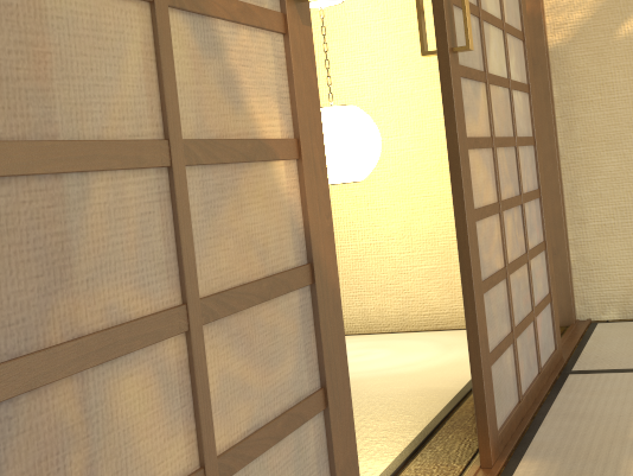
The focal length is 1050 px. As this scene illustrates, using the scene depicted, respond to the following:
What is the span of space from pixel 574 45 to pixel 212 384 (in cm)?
357

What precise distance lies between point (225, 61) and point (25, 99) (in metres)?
0.43

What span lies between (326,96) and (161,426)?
380 centimetres

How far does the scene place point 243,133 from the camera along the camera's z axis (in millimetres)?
1344

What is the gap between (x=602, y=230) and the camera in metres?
4.46

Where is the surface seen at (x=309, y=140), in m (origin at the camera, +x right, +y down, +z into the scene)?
(-0.01, -0.14, 1.54)

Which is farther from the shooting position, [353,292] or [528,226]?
[353,292]

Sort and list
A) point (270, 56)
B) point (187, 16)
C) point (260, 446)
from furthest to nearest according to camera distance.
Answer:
point (270, 56) → point (260, 446) → point (187, 16)

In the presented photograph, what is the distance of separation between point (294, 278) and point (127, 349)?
17.8 inches

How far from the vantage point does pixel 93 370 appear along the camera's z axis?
983 mm

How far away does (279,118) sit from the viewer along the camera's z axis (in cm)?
146

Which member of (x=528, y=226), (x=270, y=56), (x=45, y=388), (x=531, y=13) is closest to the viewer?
(x=45, y=388)

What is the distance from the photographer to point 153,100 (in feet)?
3.70

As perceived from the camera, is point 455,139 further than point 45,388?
Yes

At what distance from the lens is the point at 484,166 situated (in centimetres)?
278

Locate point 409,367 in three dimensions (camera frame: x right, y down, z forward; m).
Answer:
(0.34, 0.47, 3.85)

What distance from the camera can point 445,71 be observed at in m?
2.47

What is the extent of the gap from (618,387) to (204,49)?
229cm

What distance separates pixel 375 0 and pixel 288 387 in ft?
11.5

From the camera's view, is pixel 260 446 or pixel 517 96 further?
pixel 517 96

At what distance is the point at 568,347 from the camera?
394 cm

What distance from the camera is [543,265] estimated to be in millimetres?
3587

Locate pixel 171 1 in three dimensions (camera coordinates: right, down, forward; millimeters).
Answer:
(-164, -266, 1173)
